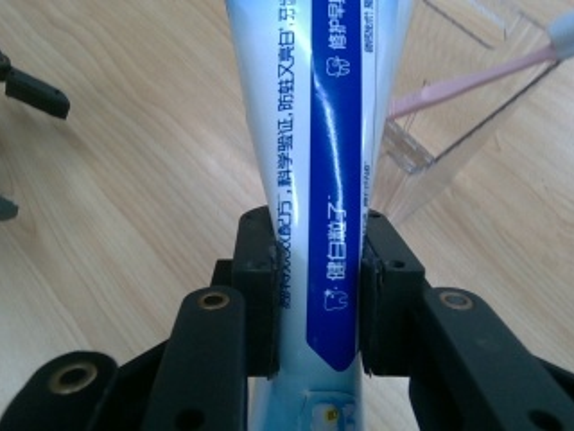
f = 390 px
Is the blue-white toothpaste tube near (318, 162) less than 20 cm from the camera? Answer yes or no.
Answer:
Yes.
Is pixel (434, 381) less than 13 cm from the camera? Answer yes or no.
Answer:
Yes.
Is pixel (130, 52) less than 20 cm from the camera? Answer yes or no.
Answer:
No.
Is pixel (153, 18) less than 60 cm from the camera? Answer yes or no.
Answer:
Yes.
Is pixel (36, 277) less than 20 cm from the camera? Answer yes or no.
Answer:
No.
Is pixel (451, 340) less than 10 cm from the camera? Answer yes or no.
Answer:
Yes.
